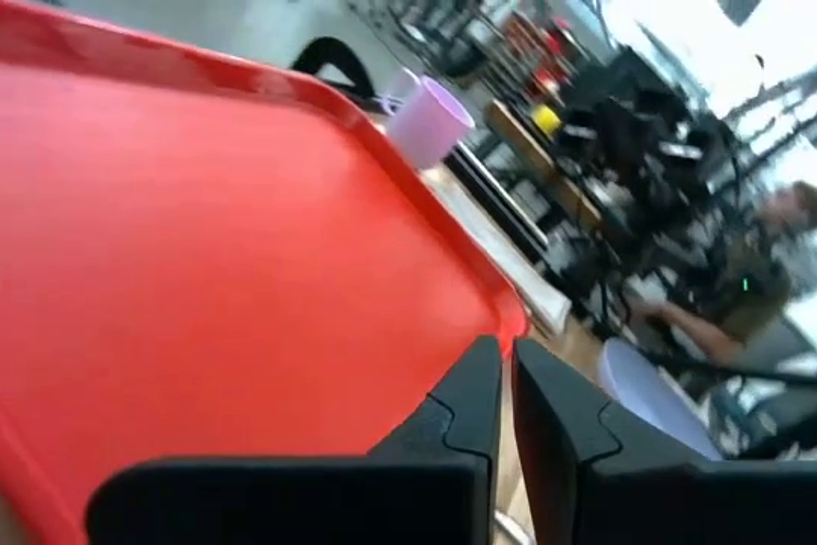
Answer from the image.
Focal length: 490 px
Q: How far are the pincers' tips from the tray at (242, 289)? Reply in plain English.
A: The separation between the fingertips and the tray at (242, 289) measures 22.8 centimeters.
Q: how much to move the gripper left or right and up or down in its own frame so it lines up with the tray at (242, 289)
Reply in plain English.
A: The alignment correction needed for the tray at (242, 289) in the tool frame is 14.2 centimeters to the left and 5.0 centimeters down.
